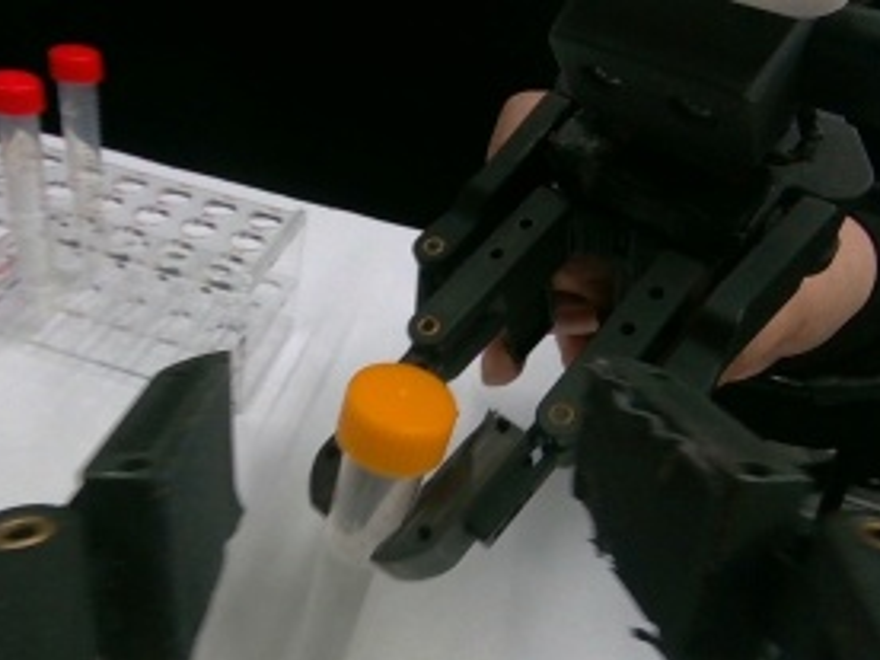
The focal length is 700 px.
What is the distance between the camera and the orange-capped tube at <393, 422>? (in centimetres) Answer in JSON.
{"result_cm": 12}
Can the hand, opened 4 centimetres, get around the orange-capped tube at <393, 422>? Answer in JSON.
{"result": true}
